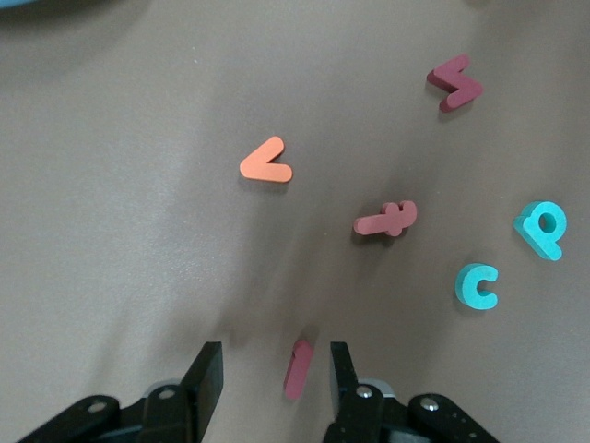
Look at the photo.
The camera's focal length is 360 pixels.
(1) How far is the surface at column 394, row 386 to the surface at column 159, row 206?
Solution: 0.16 m
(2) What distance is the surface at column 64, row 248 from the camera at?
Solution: 0.17 m
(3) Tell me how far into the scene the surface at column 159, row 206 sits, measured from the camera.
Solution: 0.18 m
